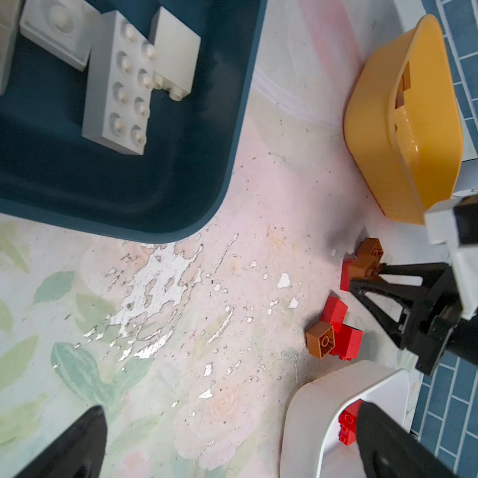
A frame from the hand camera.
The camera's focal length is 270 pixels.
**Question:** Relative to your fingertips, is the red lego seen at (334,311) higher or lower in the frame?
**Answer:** In the frame, the red lego seen at (334,311) appears higher than the fingertips.

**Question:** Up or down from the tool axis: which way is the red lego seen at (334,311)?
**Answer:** To aim directly at the red lego seen at (334,311), the end effector must shift, in its own frame, down.

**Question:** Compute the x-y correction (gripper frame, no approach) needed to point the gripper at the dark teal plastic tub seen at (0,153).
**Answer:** You'd move 12.9 centimeters to the left and 6.8 centimeters up.

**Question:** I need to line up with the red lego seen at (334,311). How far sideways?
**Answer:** Approximately 13.8 centimeters to the right.

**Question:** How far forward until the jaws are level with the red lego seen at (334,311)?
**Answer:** Approximately 22.7 centimeters.

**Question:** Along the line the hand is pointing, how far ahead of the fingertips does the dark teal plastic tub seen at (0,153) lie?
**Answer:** I'd say 9.6 centimeters.

